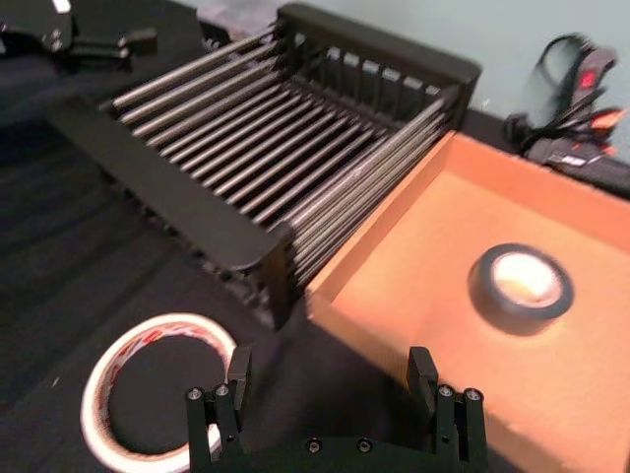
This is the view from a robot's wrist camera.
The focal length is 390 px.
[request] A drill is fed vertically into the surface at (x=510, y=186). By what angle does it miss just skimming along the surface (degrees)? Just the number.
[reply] 3
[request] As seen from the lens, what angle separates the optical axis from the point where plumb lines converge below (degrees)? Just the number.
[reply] 40
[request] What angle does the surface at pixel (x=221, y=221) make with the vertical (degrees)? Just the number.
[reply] 88
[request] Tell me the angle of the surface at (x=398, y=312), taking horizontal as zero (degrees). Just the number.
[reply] 1
